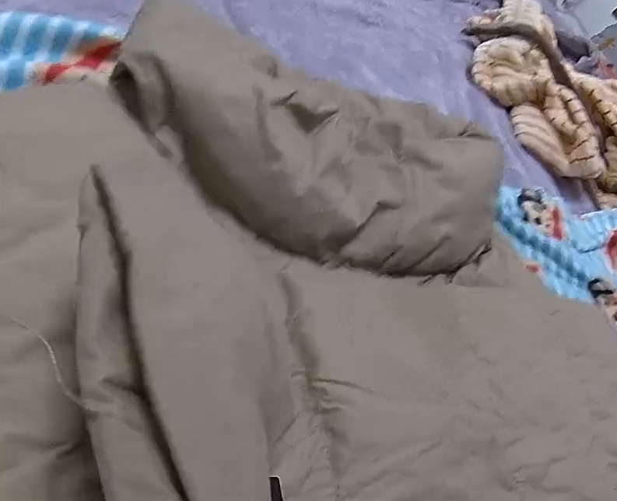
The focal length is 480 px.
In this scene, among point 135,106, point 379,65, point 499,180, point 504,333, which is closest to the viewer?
point 135,106

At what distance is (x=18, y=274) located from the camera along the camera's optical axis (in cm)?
12.6

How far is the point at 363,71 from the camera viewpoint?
1.460 ft

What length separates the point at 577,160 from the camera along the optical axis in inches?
20.14

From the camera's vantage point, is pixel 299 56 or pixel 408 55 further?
pixel 408 55

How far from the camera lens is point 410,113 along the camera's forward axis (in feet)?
1.034

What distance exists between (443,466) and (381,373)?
0.044 meters

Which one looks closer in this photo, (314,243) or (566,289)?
(314,243)

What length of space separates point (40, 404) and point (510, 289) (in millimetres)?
274

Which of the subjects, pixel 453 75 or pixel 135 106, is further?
pixel 453 75

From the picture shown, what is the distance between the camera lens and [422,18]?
67.7 cm

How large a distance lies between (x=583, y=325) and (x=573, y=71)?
0.543m

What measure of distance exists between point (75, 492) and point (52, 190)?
10.4 cm

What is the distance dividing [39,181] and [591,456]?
31.4 cm

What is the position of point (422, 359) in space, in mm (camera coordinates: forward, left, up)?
(202, -50, -45)

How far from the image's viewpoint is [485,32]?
65.2 cm

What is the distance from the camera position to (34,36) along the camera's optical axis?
0.226 metres

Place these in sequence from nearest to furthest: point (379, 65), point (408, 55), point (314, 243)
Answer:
1. point (314, 243)
2. point (379, 65)
3. point (408, 55)

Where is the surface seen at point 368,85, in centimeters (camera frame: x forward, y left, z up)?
(43.2, -5.9, 15.6)

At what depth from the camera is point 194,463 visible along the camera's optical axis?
0.072 meters

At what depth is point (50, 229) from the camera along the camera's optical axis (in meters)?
0.140

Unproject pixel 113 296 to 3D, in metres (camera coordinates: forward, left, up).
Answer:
(0.087, 0.037, -0.008)

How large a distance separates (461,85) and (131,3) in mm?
404
